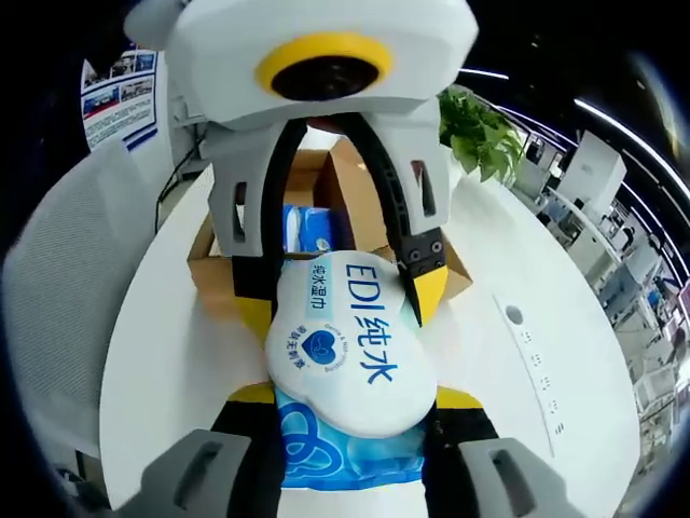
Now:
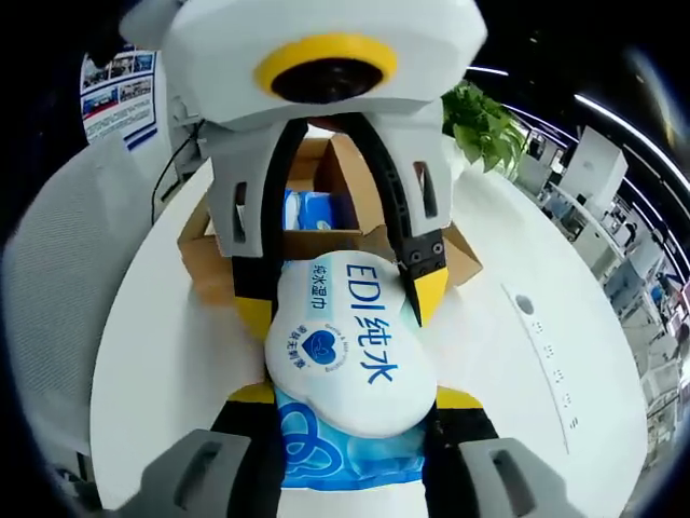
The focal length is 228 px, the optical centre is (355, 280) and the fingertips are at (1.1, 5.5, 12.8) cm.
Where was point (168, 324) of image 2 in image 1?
[174, 329]
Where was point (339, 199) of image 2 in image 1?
[337, 215]
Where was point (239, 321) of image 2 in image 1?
[241, 324]
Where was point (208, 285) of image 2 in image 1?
[214, 296]
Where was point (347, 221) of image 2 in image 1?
[345, 239]
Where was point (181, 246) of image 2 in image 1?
[190, 263]
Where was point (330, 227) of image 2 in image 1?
[329, 245]
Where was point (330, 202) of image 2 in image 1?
[329, 218]
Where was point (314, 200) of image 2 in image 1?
[313, 216]
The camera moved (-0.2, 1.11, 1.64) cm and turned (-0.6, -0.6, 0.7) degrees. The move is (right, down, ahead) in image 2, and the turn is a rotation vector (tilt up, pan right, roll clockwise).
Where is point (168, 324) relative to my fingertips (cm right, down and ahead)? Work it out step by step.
In image 1: (174, 329)
Lens distortion: too large to triangulate
Depth by eye ≈ 17.7 cm
Right of the camera ≈ -19.6 cm
Down from the camera ≈ 4.6 cm
Offset = (right, down, depth) - fingertips = (-19.6, 4.6, 17.7) - (1.1, 5.5, 12.8) = (-20.7, -0.9, 4.9) cm
Would closing now pinch that exact spot? no
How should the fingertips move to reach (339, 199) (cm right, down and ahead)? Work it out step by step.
In image 1: (337, 215)
Lens distortion: too large to triangulate
Depth by eye ≈ 25.1 cm
Right of the camera ≈ -1.9 cm
Down from the camera ≈ -9.4 cm
Offset = (right, down, depth) - fingertips = (-1.9, -9.4, 25.1) - (1.1, 5.5, 12.8) = (-3.0, -14.9, 12.3) cm
Would closing now pinch that exact spot? no
